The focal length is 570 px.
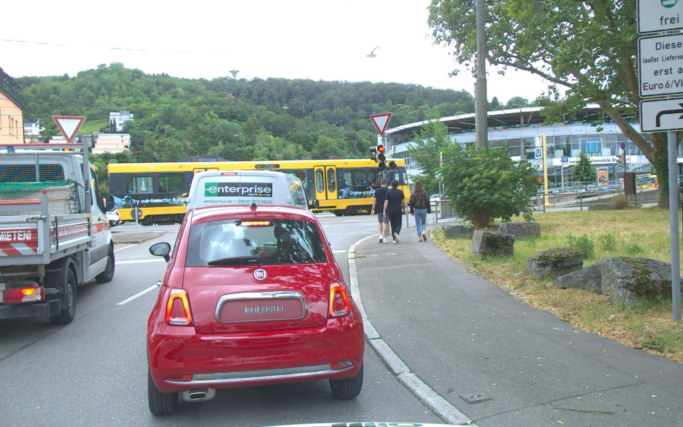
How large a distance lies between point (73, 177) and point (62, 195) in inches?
36.2

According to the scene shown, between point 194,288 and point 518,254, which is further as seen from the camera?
point 518,254

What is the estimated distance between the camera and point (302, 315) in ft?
13.5

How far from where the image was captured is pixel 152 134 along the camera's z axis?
34.4 m

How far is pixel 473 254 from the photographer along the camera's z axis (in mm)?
11571

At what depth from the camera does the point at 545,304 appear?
7.45m

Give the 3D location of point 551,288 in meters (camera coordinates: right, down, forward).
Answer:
(2.94, 1.08, 8.28)

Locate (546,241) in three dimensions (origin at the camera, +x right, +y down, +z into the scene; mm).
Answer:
(4867, 733, 14013)

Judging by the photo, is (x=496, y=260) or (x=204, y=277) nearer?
(x=204, y=277)

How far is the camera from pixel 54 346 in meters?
6.28

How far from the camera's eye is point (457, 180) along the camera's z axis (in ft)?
60.8

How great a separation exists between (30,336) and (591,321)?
621 centimetres

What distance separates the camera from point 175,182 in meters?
35.1

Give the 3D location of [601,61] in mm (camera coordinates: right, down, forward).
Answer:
(2661, -1489, 6018)

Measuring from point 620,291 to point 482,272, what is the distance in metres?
3.22

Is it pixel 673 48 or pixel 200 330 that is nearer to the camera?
pixel 200 330

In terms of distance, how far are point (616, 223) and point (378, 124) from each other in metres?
8.32

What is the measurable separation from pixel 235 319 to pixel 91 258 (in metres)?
5.79

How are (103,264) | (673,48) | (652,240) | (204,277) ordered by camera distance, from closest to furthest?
(204,277) < (673,48) < (103,264) < (652,240)

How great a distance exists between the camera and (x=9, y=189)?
25.6 feet

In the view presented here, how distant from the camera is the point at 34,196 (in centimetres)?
790

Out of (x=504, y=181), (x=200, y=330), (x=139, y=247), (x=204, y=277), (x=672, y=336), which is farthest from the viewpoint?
(x=139, y=247)

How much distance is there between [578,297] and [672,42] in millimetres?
3214
